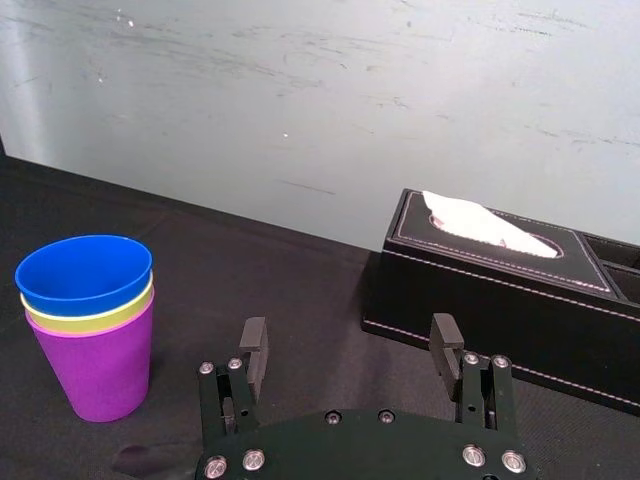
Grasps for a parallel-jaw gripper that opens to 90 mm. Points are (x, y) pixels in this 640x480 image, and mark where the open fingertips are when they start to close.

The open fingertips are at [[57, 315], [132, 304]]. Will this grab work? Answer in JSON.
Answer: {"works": false, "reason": "too_narrow"}

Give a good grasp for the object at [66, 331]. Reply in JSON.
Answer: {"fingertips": [[2, 326], [173, 292]]}

